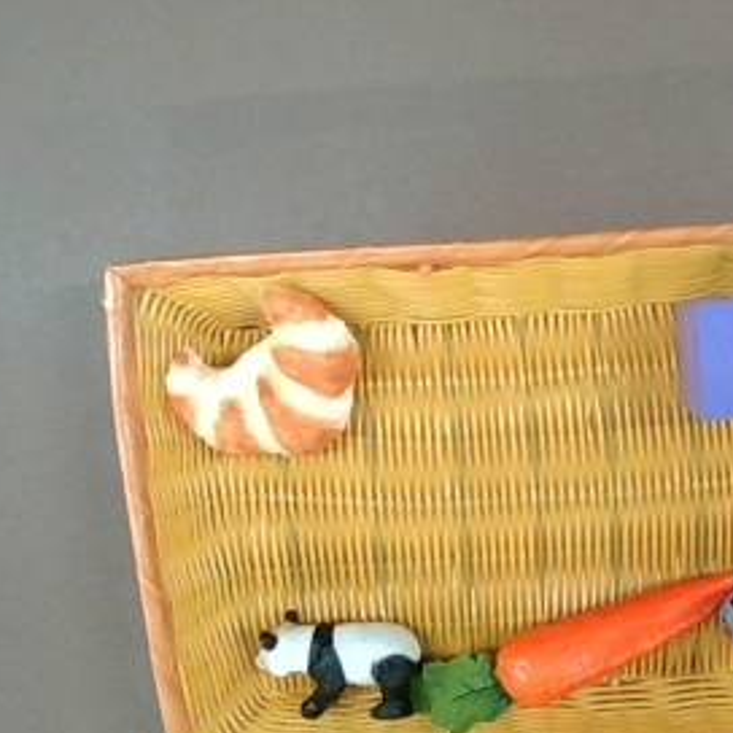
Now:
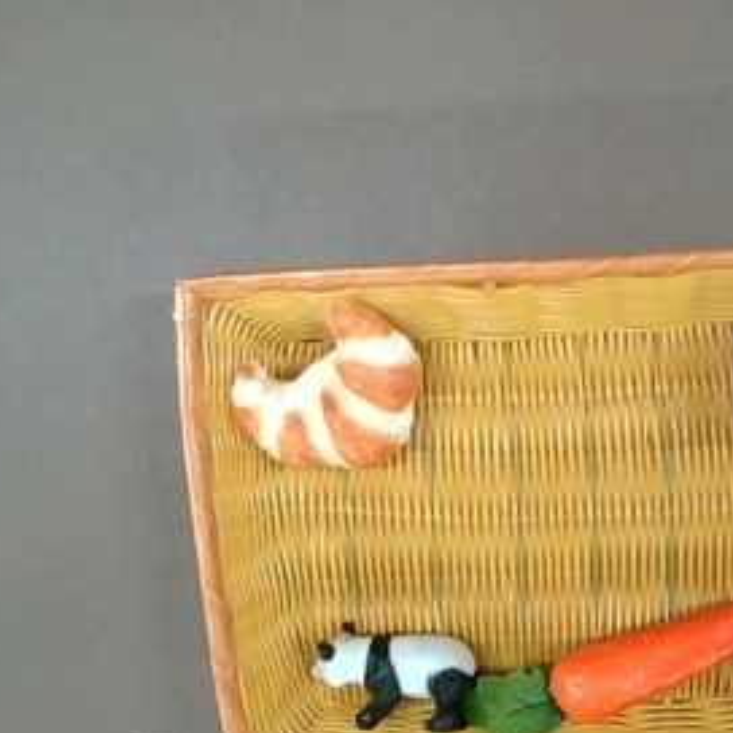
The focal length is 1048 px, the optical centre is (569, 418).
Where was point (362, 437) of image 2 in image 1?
[300, 424]
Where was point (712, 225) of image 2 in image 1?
[651, 204]
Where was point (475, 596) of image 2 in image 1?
[420, 582]
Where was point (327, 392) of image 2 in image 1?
[263, 378]
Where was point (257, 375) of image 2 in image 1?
[192, 363]
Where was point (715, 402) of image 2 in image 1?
[656, 382]
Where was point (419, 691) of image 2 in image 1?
[364, 678]
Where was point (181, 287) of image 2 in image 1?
[111, 273]
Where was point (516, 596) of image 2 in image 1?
[460, 581]
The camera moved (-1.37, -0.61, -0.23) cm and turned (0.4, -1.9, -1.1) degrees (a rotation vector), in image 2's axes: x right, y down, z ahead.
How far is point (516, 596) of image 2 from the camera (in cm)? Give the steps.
Match in image 1: (460, 581)
Lens distortion: small
Corrected for the turn = (460, 581) rotated by (-0.4, 1.9, 1.1) degrees = (492, 586)
Parallax in x = 492 − 516 = -24 px
Pixels from centre = 492 − 569 = -77 px
Depth = (focal length × move right − pixels from centre × move ahead) / parallax = (1048 × (-1.37) − (-77) × (-0.23)) / (-24) = (-1435.76 − 17.71) / (-24) = -1453.47 / (-24) = 60.6 cm
